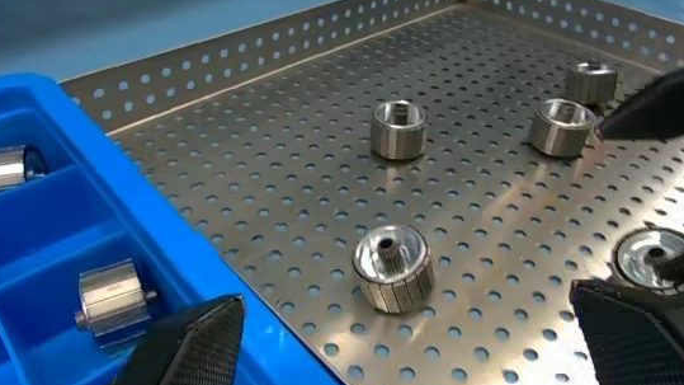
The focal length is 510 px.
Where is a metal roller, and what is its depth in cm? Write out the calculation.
Pixel: (392, 263)
Edge pixels: (385, 227), (402, 312)
Apparent size = √((402 − 385)² + (312 − 227)²) = 87 px
True size ≈ 4.0 cm
Distance from the camera = focal length × true size ÷ apparent size = 510 × 4.0 ÷ 87 = 23.4 cm
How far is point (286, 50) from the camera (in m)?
0.38
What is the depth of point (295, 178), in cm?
28.9
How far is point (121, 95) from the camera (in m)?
0.32
